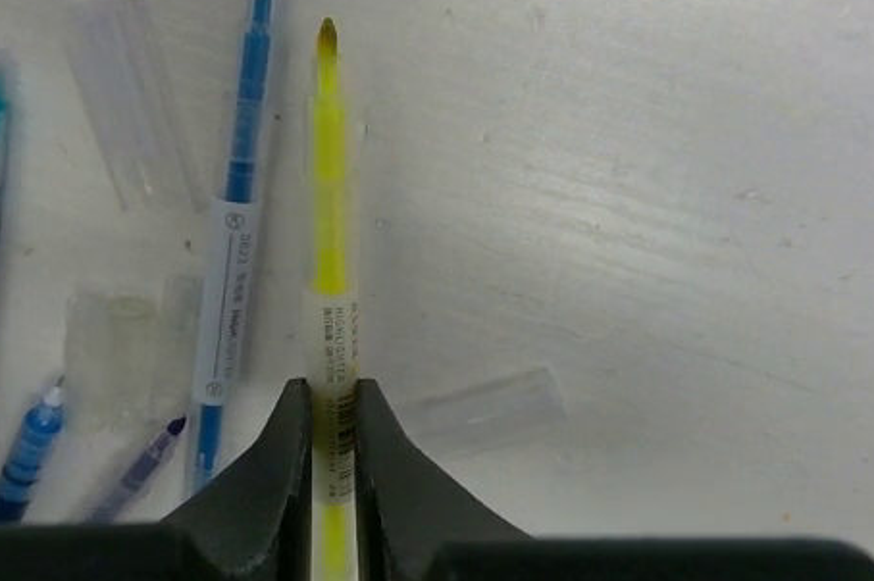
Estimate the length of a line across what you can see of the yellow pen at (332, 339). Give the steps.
True span: about 1.0 cm
Edges: (305, 339), (357, 339)
Span in pixels = 357 - 305 = 52 px
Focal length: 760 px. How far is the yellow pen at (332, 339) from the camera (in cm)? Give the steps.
Distance = focal length * true span / span in pixels = 760 * 1.0 / 52 = 14.6 cm
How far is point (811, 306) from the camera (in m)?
0.160
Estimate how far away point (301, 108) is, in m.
0.148
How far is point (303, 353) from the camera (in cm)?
17.2
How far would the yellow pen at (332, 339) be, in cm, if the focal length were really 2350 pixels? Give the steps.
Distance = focal length * true span / span in pixels = 2350 * 1.0 / 52 = 45.2 cm
